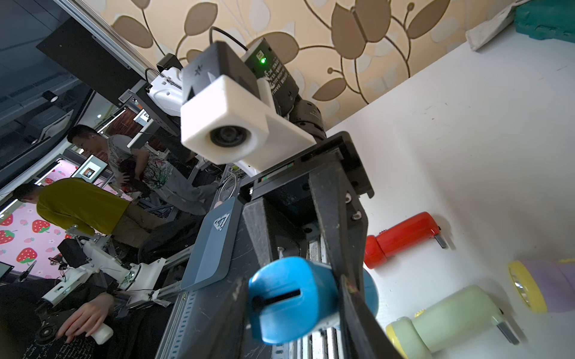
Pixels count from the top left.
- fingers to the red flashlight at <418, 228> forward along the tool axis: 17.8 centimeters
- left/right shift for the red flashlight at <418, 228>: Right by 18.7 centimeters
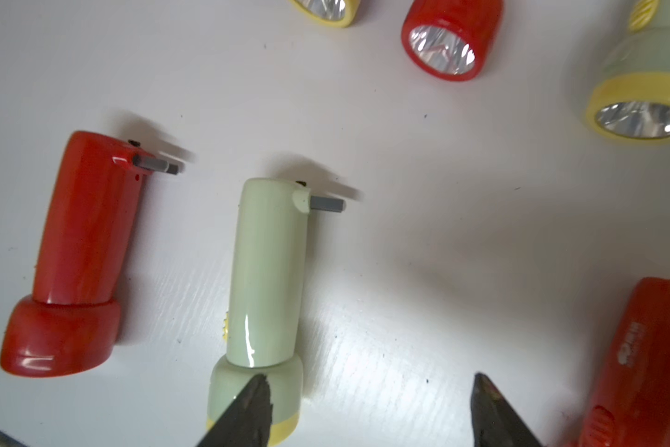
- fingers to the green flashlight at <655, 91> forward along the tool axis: 8.5 centimeters
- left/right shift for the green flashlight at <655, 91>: Right by 12.5 centimeters
